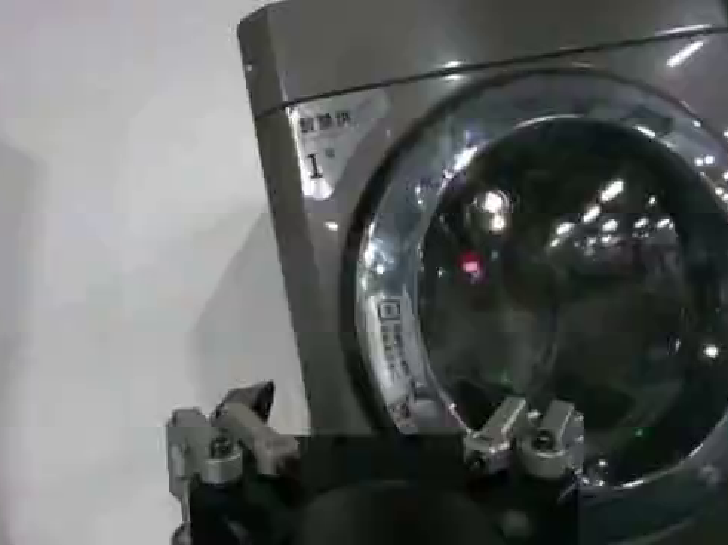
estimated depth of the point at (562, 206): 64 centimetres
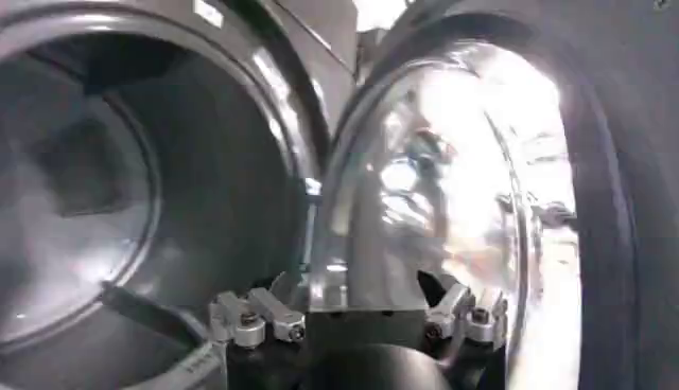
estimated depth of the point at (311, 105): 55 centimetres
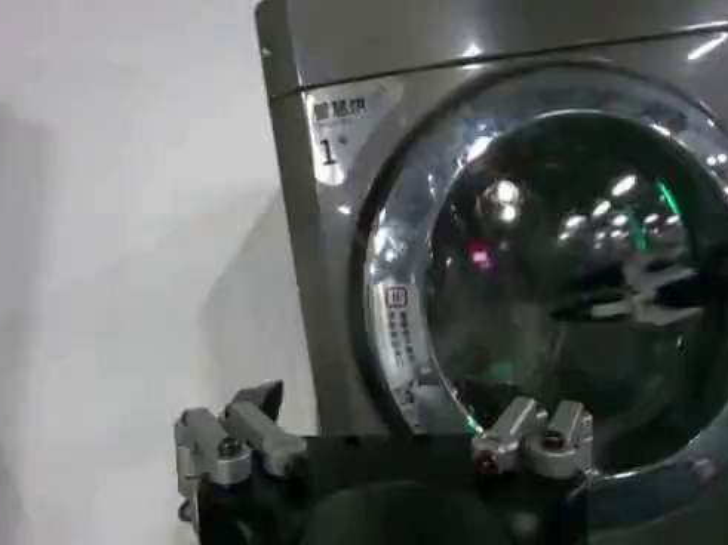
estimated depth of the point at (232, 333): 142 centimetres
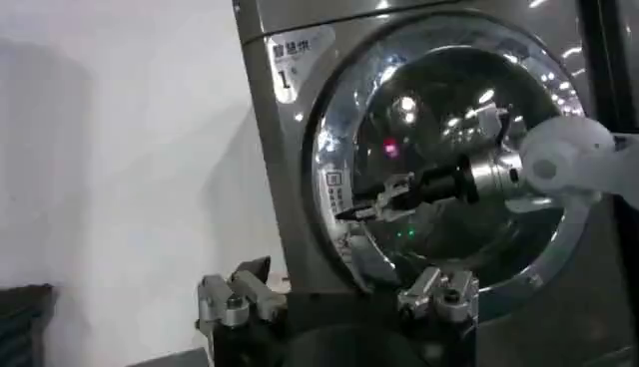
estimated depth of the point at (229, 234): 142 centimetres
